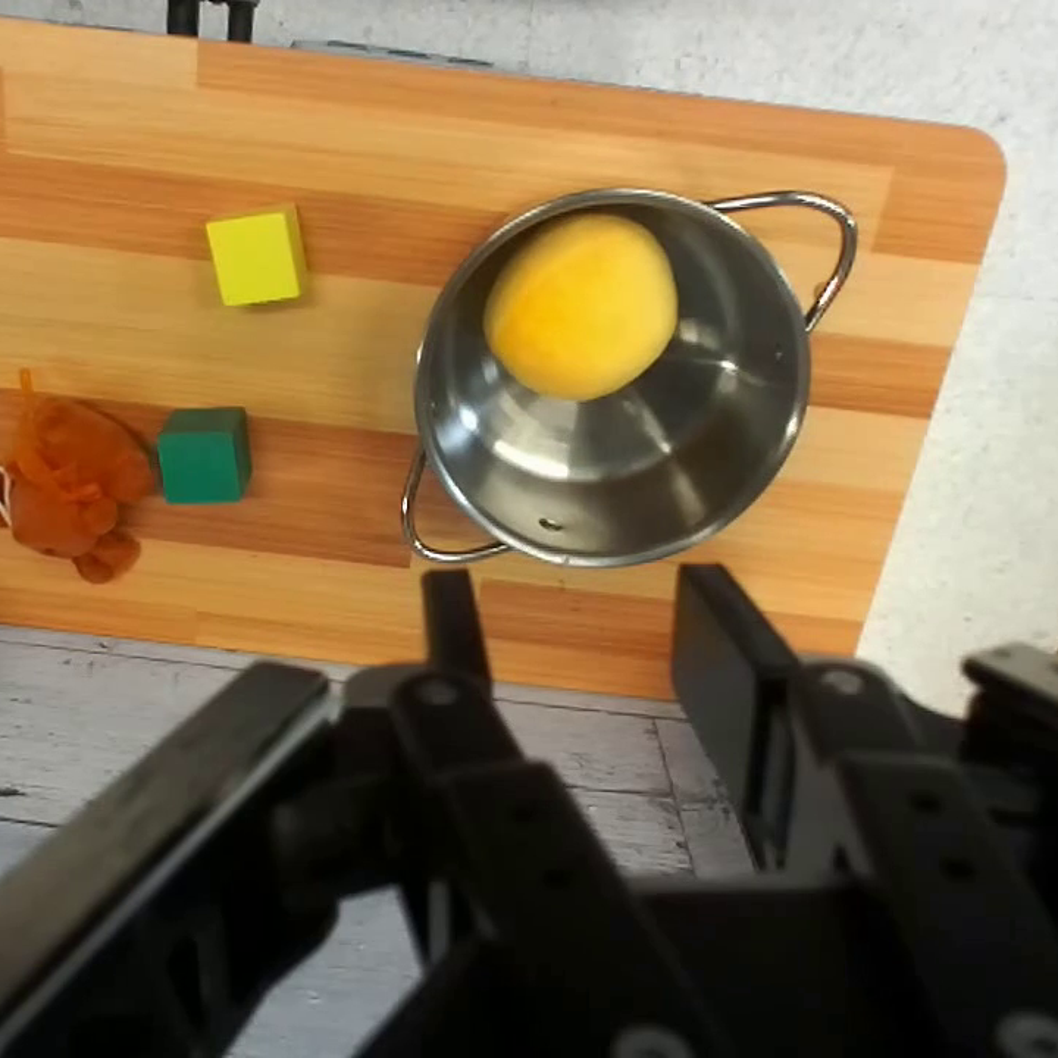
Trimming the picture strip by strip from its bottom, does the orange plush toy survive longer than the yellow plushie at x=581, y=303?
No.
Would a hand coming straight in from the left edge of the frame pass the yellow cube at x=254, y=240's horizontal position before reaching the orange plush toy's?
No.
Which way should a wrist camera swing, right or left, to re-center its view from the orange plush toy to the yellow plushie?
Right.
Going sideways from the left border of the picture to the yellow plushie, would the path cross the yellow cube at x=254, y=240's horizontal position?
Yes.
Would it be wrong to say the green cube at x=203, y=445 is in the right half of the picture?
Yes.
